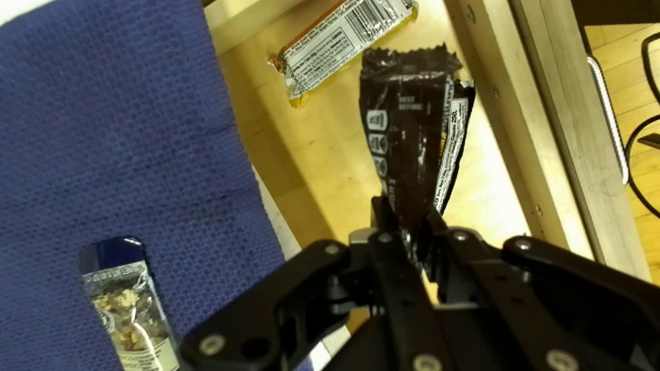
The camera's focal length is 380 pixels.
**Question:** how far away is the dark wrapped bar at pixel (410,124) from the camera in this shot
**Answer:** 12.8 cm

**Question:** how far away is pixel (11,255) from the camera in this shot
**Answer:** 24.0 cm

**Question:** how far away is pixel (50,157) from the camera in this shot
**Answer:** 20.7 cm

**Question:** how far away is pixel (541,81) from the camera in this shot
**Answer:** 20.4 cm

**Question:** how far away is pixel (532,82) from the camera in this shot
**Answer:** 21.0 cm

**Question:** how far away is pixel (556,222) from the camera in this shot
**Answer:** 25.5 cm

